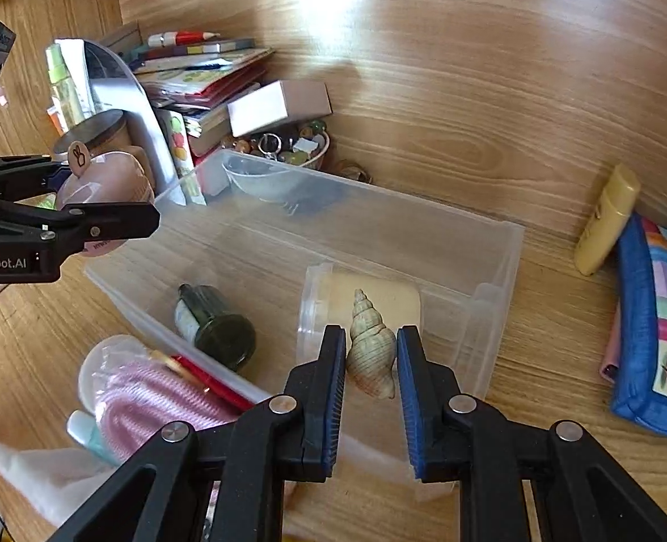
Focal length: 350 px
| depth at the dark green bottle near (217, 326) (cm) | 19.6 |
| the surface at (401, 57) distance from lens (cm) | 26.2 |
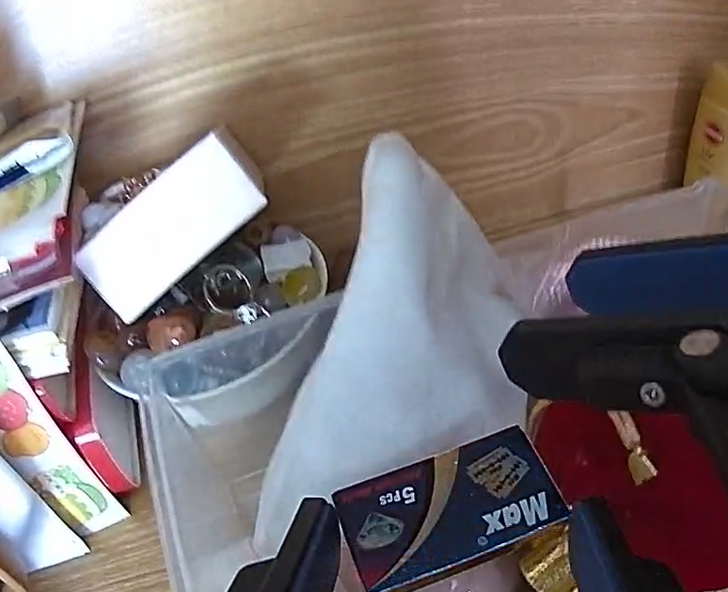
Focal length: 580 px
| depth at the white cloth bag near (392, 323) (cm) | 13.0 |
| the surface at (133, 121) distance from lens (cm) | 24.3 |
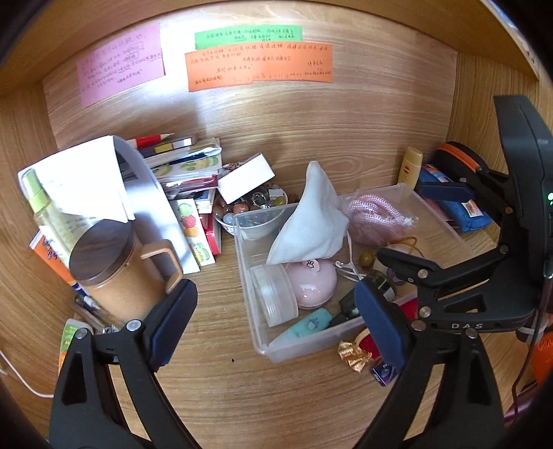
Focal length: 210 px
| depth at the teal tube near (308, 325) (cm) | 19.9 |
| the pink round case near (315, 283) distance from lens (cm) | 21.1 |
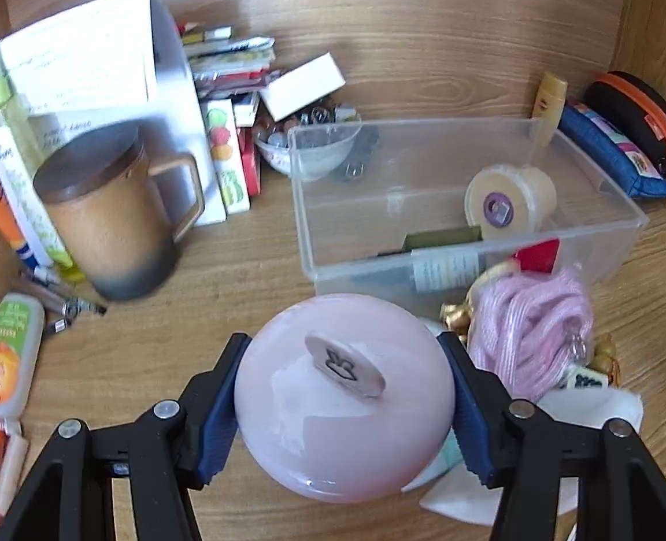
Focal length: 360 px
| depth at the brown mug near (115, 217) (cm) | 19.9 |
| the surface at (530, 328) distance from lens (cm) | 18.0 |
